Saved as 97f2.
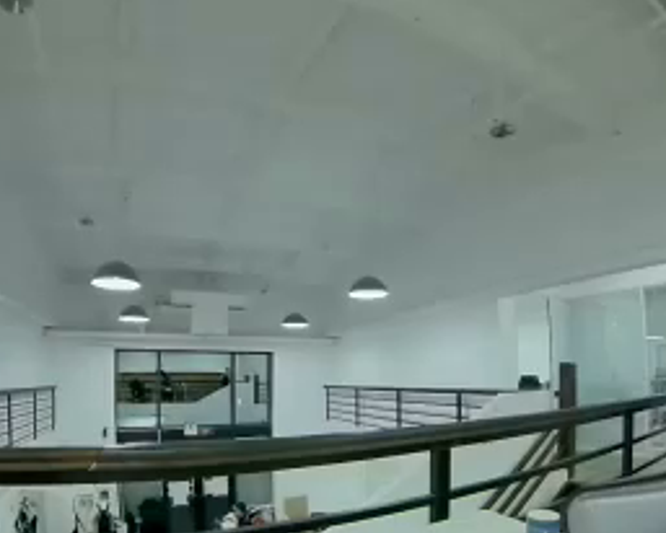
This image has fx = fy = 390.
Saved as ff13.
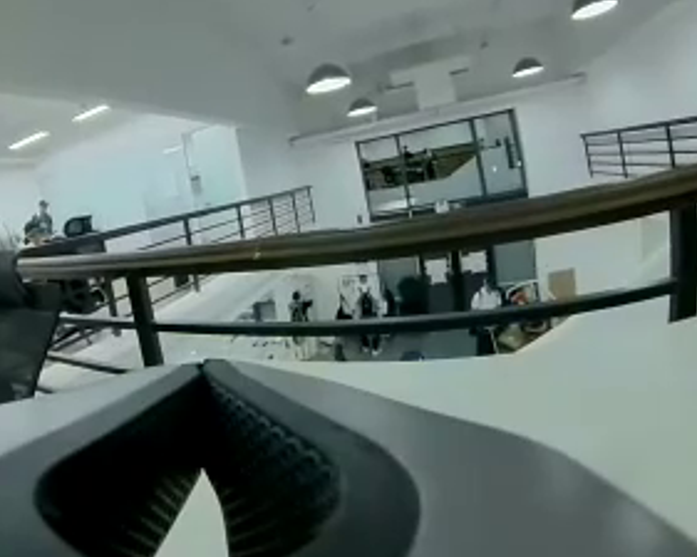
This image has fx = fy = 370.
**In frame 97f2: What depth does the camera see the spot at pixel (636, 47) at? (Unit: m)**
2.73 m

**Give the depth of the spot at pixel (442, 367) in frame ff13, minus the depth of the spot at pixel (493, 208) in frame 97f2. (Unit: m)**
-4.23 m

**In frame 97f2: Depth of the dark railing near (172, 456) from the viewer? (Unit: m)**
0.79 m

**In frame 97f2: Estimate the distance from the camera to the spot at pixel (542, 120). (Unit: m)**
3.72 m

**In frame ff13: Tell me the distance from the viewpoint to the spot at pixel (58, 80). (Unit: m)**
1.98 m

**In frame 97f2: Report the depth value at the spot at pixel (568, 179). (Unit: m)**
4.24 m

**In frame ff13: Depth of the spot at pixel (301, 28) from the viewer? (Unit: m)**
4.48 m

